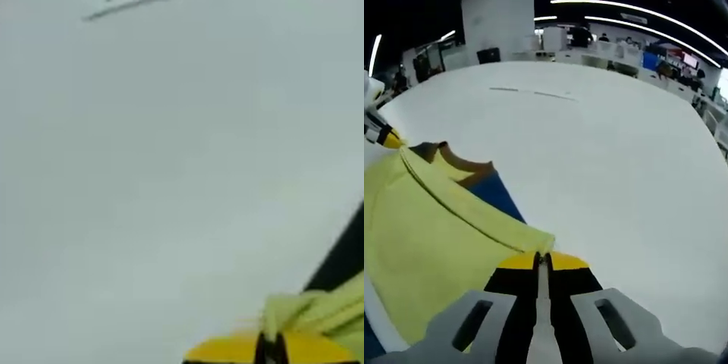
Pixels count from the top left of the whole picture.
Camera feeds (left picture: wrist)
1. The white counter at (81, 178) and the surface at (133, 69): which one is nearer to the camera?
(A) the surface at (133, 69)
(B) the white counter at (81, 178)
(B) the white counter at (81, 178)
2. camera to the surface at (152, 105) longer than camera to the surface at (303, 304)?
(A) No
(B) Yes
(B) Yes
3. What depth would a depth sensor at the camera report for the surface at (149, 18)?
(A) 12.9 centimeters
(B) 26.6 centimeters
(B) 26.6 centimeters
